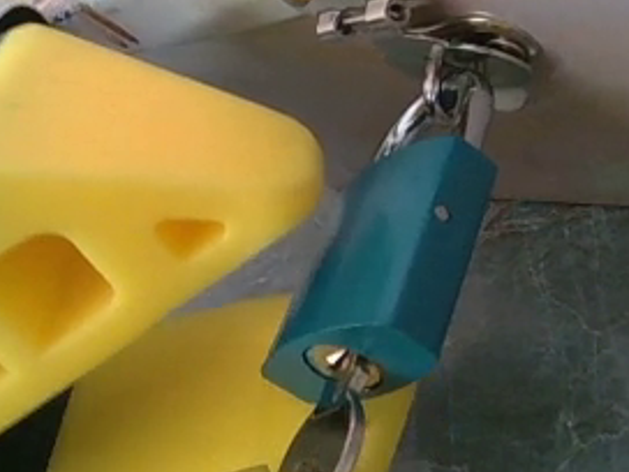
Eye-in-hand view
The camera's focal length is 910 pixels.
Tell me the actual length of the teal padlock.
26 millimetres
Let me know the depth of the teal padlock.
87 millimetres
